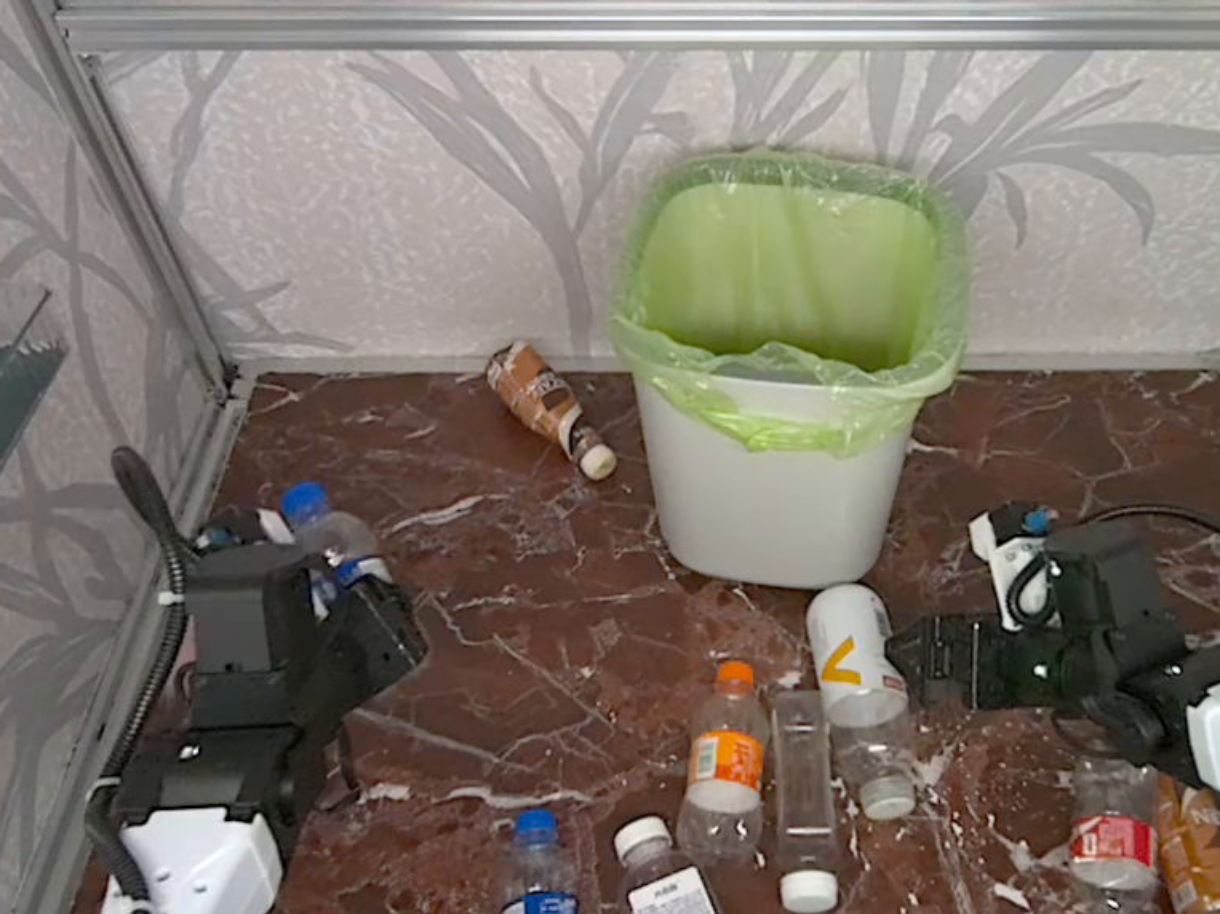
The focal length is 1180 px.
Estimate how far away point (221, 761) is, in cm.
57.1
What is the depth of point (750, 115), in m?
1.06
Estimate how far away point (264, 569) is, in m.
0.62
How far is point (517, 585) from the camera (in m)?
1.06
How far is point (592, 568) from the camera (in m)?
1.08
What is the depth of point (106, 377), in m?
1.09
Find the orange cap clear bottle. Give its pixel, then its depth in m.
(723, 823), 0.858 m
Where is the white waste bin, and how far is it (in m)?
(731, 505), 0.975 m
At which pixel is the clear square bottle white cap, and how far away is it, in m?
(805, 815), 0.862 m
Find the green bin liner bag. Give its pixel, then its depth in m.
(805, 304), 1.063 m
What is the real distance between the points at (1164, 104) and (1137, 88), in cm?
3.3
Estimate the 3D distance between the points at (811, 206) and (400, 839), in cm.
60.3
